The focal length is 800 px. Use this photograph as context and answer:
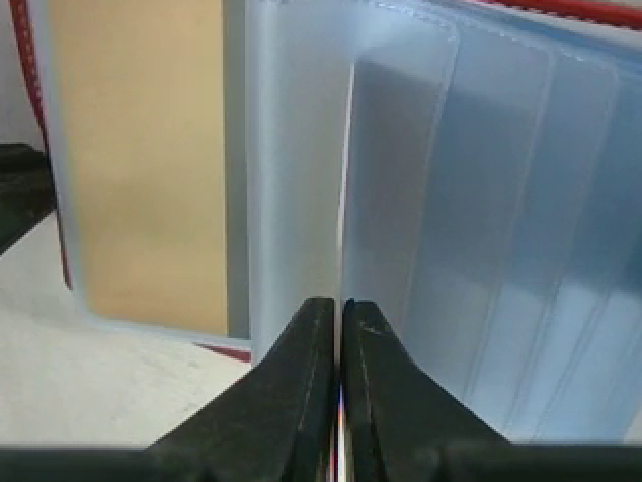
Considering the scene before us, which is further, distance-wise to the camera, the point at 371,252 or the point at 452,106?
the point at 371,252

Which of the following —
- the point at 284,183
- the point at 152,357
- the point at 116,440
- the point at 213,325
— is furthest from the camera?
the point at 116,440

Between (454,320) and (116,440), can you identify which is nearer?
(454,320)

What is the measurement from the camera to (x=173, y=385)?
0.235 m

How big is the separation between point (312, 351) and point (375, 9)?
0.215 ft

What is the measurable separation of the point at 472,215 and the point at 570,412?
5.4 centimetres

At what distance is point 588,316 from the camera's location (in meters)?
0.163

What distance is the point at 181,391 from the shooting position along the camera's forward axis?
0.235 meters

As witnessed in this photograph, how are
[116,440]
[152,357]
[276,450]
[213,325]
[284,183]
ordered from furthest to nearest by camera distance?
[116,440], [152,357], [213,325], [284,183], [276,450]

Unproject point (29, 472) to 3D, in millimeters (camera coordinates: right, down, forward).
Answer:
(-12, 10, 34)

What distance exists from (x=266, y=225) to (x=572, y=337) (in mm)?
70

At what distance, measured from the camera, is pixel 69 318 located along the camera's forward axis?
0.771ft

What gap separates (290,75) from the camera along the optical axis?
15.5cm

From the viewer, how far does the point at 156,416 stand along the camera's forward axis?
0.247 m

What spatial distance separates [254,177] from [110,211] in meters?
0.038

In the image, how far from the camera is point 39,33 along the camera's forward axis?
0.534ft

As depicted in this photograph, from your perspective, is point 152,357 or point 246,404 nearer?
point 246,404

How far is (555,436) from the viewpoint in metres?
0.184

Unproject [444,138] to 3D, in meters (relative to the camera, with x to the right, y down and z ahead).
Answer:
(0.024, -0.020, 0.153)

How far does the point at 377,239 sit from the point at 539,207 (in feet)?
0.120

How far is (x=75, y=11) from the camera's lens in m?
0.159

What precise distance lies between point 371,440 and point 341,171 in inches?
3.52

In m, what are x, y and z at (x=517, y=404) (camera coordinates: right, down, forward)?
(0.045, 0.037, 0.183)
